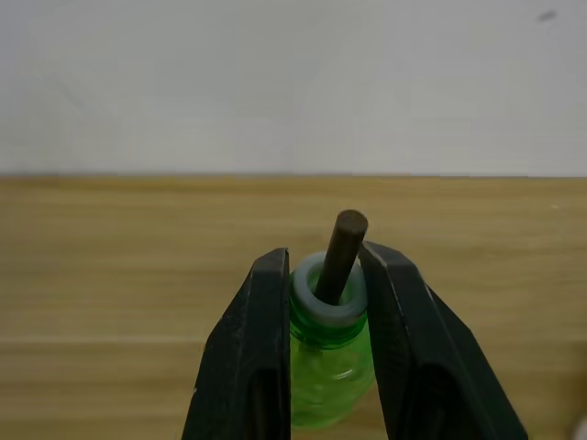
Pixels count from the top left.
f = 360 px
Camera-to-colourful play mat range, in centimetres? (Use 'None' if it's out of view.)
None
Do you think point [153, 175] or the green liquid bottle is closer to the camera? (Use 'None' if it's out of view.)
green liquid bottle
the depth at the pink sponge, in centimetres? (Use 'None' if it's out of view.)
None
